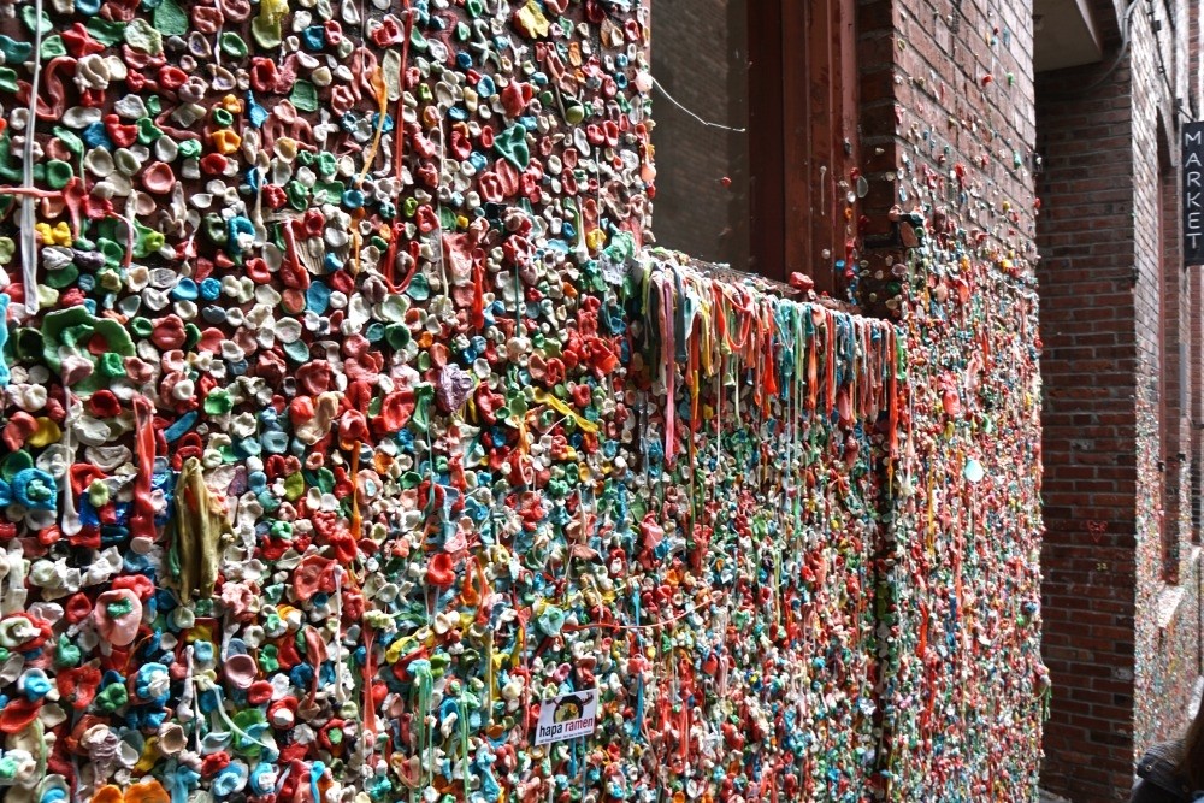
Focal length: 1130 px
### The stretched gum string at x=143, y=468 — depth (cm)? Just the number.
114

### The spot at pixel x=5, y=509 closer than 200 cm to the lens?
yes

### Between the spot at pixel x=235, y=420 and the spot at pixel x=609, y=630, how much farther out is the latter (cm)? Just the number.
38

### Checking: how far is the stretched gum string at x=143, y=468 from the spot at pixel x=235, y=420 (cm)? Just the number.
11

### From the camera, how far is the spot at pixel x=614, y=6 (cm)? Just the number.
161

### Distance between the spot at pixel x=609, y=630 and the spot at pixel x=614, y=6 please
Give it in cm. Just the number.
89

